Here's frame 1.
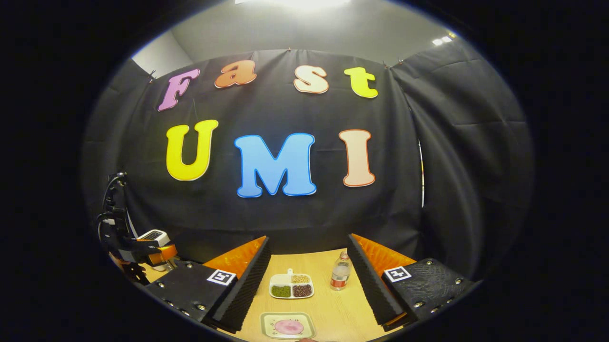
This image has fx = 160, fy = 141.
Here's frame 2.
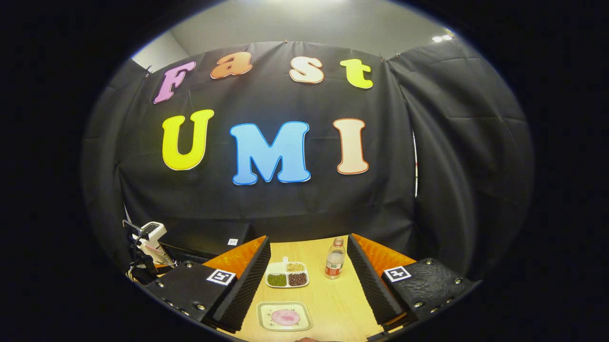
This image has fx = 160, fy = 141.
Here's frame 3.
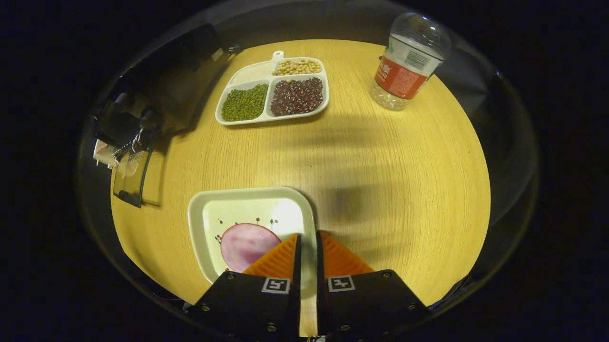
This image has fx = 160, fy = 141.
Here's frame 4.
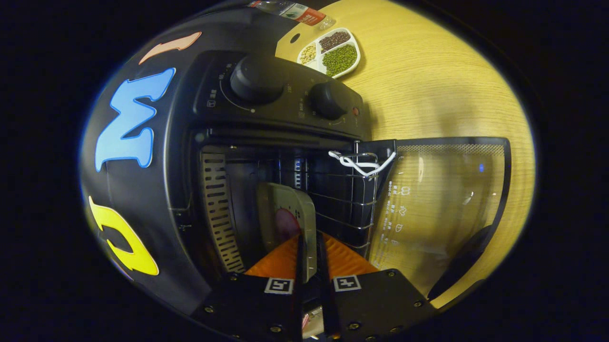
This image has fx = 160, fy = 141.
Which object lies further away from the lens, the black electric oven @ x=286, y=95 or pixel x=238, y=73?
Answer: the black electric oven @ x=286, y=95
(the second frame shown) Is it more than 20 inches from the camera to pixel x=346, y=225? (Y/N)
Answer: Y
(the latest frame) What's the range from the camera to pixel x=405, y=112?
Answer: 5.0 inches
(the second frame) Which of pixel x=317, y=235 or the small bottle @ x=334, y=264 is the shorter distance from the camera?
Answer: the small bottle @ x=334, y=264
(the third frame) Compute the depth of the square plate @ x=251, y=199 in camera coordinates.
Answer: 5.9 inches
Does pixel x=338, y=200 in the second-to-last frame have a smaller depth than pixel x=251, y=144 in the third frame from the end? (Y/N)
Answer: Y
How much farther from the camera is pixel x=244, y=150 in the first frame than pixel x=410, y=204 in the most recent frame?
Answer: 16.3 inches
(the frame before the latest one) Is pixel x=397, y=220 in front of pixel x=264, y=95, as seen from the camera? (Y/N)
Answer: Y
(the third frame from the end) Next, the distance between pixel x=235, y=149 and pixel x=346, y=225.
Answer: 25.1 inches
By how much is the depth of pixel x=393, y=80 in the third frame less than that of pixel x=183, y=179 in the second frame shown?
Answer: 15.5 inches
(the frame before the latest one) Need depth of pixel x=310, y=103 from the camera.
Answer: 6.1 inches
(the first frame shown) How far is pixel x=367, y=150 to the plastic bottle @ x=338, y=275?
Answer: 22.4 inches
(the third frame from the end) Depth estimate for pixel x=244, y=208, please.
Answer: 23.1 inches
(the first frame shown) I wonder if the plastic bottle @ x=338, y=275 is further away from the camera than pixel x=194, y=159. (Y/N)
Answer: N
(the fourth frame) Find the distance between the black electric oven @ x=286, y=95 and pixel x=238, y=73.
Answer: 1.5 inches
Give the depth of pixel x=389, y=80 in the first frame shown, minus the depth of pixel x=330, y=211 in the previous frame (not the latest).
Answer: 18.4 inches
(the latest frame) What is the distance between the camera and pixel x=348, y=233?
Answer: 5.8 inches
